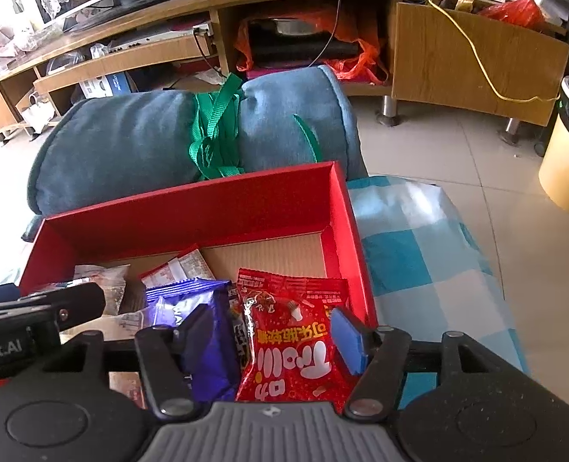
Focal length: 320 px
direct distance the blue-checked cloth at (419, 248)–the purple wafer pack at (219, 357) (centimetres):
18.4
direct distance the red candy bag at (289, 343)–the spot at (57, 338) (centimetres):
14.4
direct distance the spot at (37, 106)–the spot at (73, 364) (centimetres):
134.1
